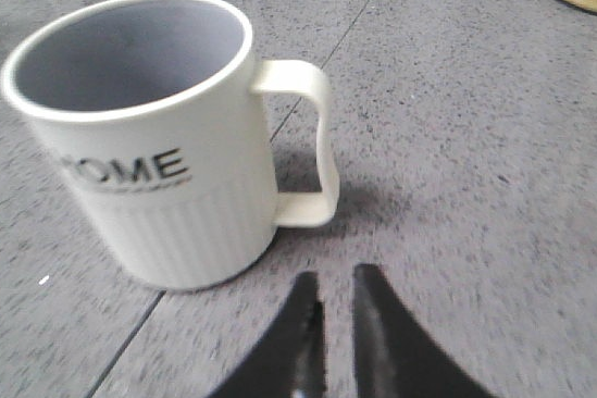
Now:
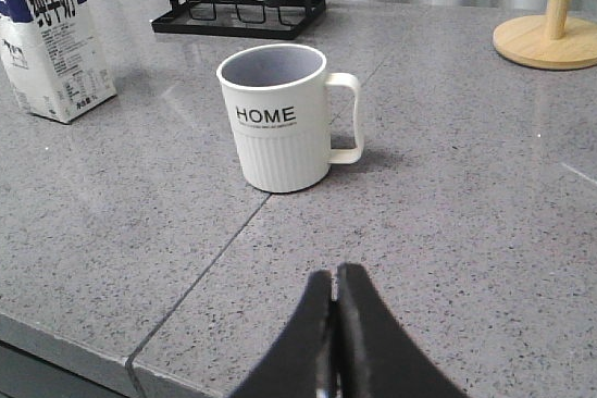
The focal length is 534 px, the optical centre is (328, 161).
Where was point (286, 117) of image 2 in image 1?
[165, 172]
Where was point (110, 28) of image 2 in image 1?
out of view
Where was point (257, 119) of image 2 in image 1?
[101, 176]
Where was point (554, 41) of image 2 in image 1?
out of view
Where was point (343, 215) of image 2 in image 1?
hidden
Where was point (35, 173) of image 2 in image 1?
out of view
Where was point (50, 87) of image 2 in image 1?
out of view
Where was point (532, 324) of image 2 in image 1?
out of view
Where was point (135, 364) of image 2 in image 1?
out of view
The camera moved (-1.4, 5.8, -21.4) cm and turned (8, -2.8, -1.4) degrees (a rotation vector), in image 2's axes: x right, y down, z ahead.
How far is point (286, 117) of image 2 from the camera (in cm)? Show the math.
Same point in image 1: (165, 172)
Lens distortion: small
Without the rotation = (165, 172) rotated by (-8, 2.8, 1.4) degrees = (190, 243)
Parallax in y = 243 − 117 = 126 px
Pixels from centre = 243 − 161 = 82 px
Depth = (focal length × move down − pixels from centre × move ahead) ÷ parallax = (534 × 5.8 − 82 × (-21.4)) ÷ 126 = (3097.2 − (-1754.8)) ÷ 126 = 4852 ÷ 126 = 38.5 cm
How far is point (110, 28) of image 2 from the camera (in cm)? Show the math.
Same point in image 1: out of view, so can't triangulate
Estimated depth ≈ 78.3 cm
